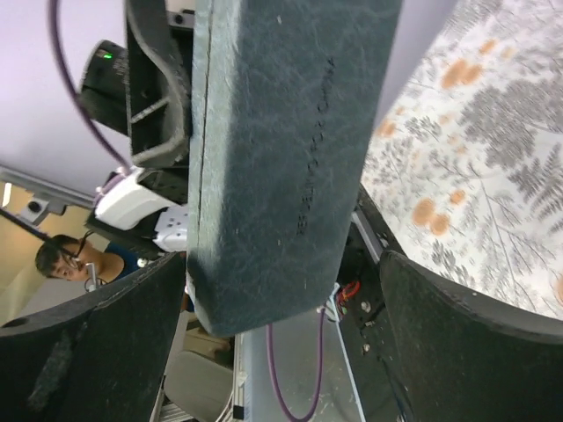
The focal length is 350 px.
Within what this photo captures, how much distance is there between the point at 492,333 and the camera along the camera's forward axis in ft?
0.22

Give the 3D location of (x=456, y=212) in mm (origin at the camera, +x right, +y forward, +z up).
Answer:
(204, 407, 3)

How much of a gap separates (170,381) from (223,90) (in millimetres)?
2277

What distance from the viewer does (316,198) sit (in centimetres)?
12.8

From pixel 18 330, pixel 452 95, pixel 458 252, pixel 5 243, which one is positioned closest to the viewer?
pixel 18 330

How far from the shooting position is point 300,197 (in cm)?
12.5

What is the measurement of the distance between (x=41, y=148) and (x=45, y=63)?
0.18 m

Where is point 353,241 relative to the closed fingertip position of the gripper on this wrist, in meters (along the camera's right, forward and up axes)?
(0.116, 0.430, -0.025)

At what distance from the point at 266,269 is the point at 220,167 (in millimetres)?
45

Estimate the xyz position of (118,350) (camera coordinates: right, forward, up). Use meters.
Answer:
(-0.043, 0.088, -0.035)

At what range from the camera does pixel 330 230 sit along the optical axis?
5.40 inches

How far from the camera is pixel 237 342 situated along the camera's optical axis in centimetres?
98.6

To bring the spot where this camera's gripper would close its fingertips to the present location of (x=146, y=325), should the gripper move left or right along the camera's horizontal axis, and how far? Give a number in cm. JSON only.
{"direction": "left", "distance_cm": 4.1}

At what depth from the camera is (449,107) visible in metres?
0.49

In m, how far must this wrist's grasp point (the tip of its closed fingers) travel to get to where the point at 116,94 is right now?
0.19

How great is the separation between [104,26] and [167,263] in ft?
2.20

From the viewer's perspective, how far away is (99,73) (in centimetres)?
24.6

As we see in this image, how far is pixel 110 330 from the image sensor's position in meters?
0.08

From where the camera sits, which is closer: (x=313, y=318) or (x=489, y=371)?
(x=489, y=371)

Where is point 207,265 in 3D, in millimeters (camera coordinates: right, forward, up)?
(-29, 130, -19)

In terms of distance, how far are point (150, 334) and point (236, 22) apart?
9.6cm

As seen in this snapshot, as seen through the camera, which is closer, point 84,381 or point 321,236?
point 84,381

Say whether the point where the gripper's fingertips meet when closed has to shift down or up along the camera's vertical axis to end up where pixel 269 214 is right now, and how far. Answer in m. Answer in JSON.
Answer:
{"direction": "up", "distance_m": 0.019}

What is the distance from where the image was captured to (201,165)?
0.404 ft

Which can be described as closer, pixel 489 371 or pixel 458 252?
pixel 489 371

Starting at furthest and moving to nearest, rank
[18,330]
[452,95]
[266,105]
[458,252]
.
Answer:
[452,95] > [458,252] > [266,105] > [18,330]

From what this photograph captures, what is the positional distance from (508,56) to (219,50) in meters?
0.46
